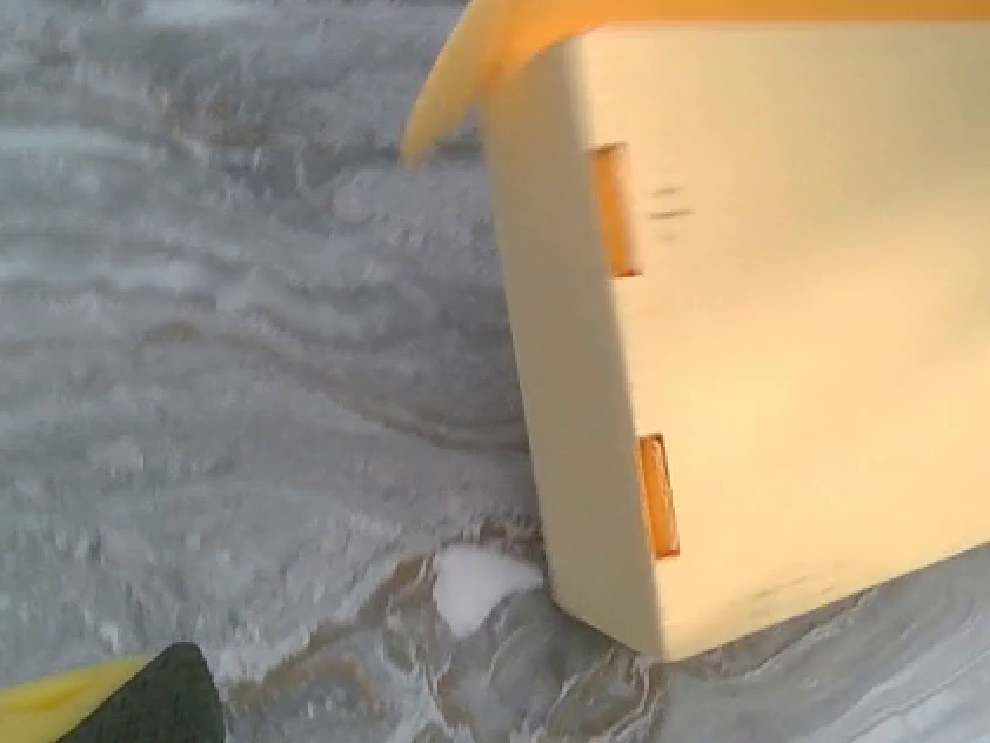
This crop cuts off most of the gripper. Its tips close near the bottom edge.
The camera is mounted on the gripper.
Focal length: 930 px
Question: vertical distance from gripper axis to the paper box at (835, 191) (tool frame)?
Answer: 3.0 cm up

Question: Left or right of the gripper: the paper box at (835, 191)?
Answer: right

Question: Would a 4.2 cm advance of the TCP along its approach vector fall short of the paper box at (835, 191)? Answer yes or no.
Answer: yes

